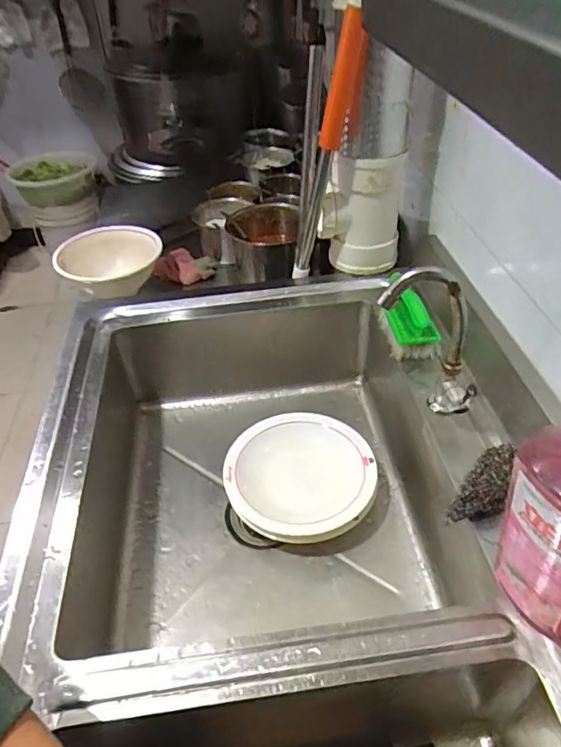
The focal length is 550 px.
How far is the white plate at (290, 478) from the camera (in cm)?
77.4
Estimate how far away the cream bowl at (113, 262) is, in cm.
106.9
